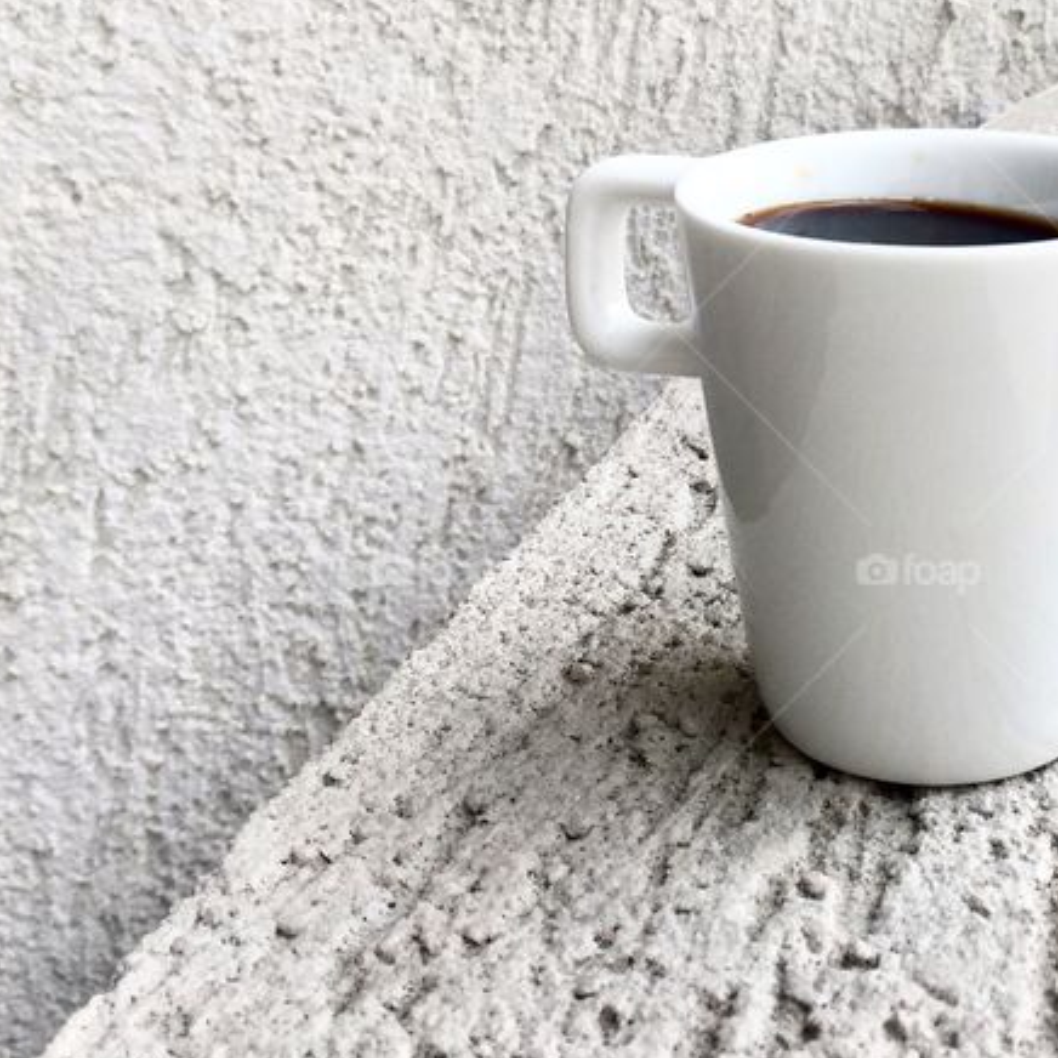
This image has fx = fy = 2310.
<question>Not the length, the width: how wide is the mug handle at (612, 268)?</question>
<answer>2.4 cm</answer>
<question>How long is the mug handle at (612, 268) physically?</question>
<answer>3.9 cm</answer>
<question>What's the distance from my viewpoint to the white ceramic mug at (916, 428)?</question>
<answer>37.3 cm</answer>
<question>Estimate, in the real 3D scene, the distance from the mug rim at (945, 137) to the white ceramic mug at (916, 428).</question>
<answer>6.5 cm</answer>
